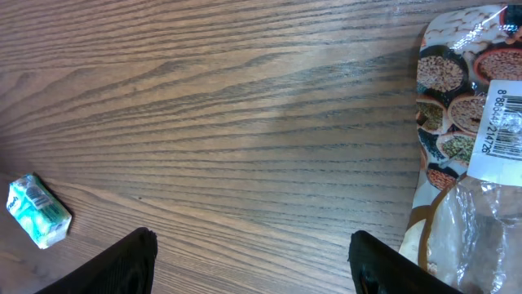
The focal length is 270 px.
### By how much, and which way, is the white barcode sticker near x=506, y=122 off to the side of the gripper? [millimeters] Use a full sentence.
Taken left-right from the claw, the white barcode sticker near x=506, y=122 is located 91 millimeters to the right.

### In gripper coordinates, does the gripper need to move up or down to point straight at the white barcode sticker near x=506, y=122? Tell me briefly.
Go up.

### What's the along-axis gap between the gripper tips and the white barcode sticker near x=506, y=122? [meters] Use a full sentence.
In the gripper's forward direction, the gap from the tips to the white barcode sticker near x=506, y=122 measures 0.020 meters.

